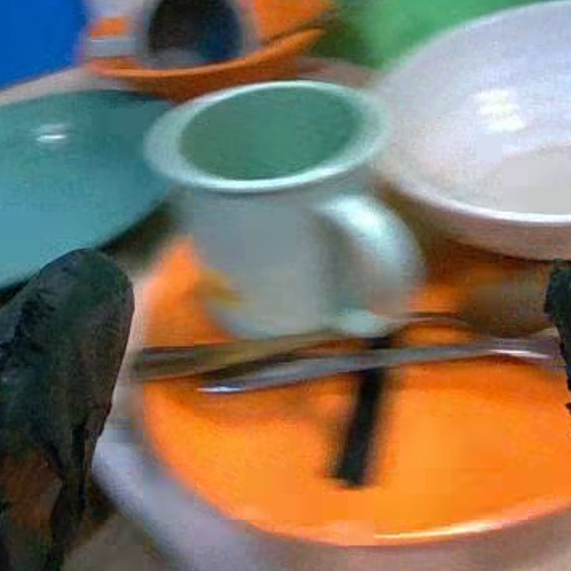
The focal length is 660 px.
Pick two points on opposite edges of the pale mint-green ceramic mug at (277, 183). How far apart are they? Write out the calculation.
Real span ≈ 10.0 cm
Opposite edges: (251, 85), (316, 330)
Apparent span = √((316 − 251)² + (330 − 85)²) = 253 px
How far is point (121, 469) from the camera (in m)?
0.223
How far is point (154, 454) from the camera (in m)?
0.226
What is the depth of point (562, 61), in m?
0.310
